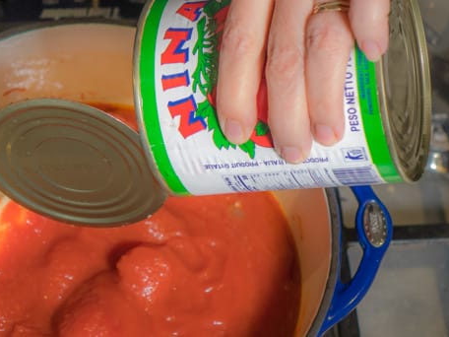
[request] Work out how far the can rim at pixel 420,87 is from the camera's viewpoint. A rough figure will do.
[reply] 54 cm
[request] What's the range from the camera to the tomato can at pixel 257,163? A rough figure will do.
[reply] 54 cm
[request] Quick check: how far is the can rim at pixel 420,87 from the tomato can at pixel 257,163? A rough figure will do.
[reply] 8 cm
